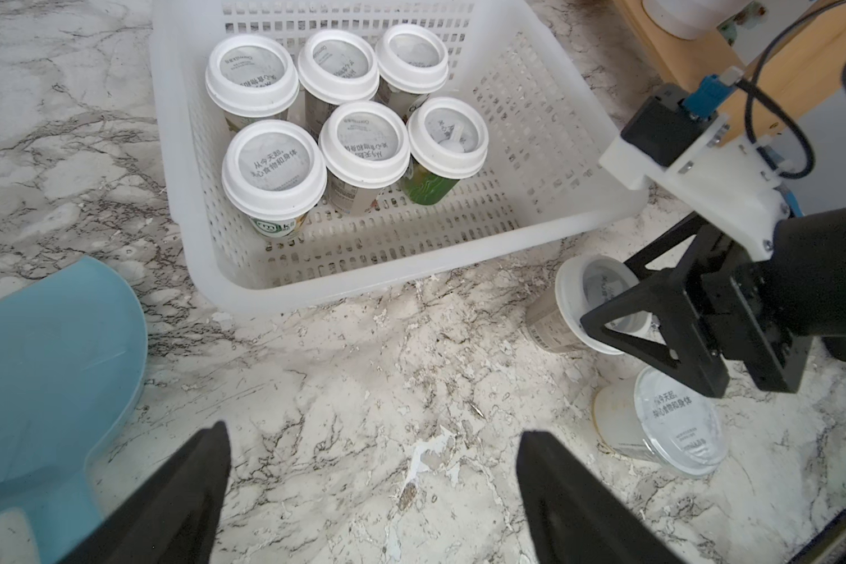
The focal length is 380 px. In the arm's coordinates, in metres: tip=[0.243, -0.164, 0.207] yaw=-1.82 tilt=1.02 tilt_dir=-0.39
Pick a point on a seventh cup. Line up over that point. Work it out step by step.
Seventh cup: at (586, 293)
Going straight down, the gripper lands at: (308, 464)
Error right in the picture ≈ 0.188 m
Error up in the picture ≈ 0.101 m
Picture right, in the arm's axes = (cos(yaw), sin(yaw)) = (cos(-1.82), sin(-1.82)) = (-0.247, -0.969)
Picture up, in the arm's axes = (-sin(yaw), cos(yaw)) = (0.969, -0.247)
Move = error right × picture right + error up × picture up = 0.188 × (-0.247, -0.969) + 0.101 × (0.969, -0.247) = (0.051, -0.207) m
New position = tip + move = (0.243, -0.164) + (0.051, -0.207) = (0.294, -0.371) m
Length of the move = √(0.051² + (-0.207)²) = 0.213 m
Already lined up (within 0.02 m)? 0.213 ≥ 0.02, so no
